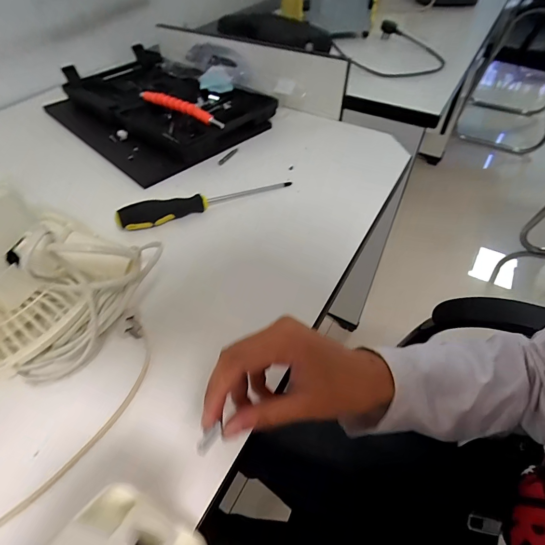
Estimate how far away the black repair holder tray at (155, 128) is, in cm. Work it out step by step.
Edge pixels: (61, 68), (245, 141)
Physical size: about 34.3 cm
Apparent size = sqrt((245 - 61)^2 + (141 - 68)^2) = 198 px
Focal length: about 340 px
Distance = focal length * physical size / apparent size = 340 * 34.3 / 198 = 58.9 cm
